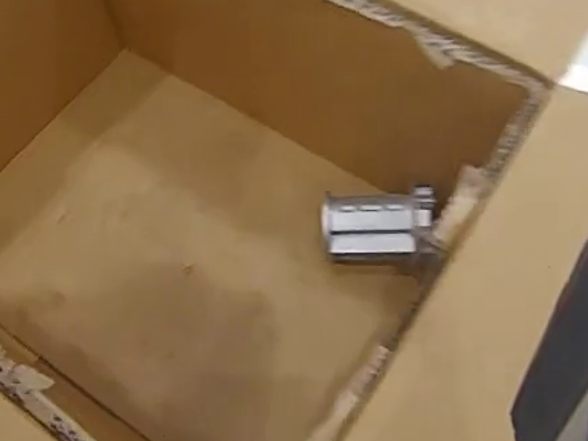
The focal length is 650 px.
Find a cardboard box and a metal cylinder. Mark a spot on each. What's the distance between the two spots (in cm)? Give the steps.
Cardboard box: pixel (107, 70), depth: about 48.7 cm
Metal cylinder: pixel (362, 226), depth: about 37.4 cm
Offset in the image plane: about 21.2 cm
Depth offset = 48.7 - 37.4 = 11.3 cm
Straight-line distance = sqrt(offset in the image plane^2 + depth offset^2) = sqrt(21.2^2 + 11.3^2) = 24.0 cm
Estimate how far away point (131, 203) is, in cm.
43.0
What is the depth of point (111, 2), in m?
0.452
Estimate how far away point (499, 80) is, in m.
0.291
